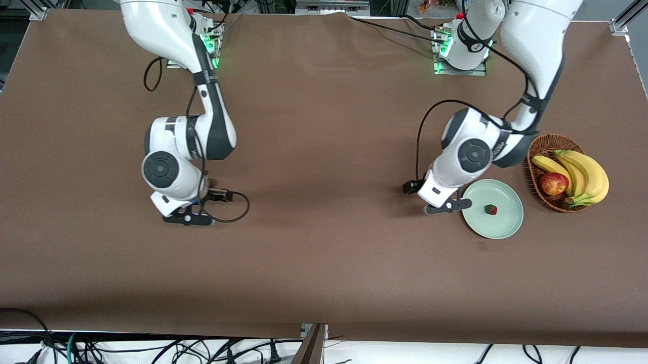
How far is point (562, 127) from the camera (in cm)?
117.9
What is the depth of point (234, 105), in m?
1.201
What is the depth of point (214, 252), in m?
1.035
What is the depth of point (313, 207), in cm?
108.4
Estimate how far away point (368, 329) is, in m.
0.964
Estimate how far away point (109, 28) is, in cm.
131.3
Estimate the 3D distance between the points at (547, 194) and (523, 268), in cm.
25.5
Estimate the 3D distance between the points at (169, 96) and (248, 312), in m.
0.818
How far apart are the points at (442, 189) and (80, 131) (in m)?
1.224
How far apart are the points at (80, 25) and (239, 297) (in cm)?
125.4
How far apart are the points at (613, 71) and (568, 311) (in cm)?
93.0
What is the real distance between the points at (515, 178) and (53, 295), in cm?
150.6
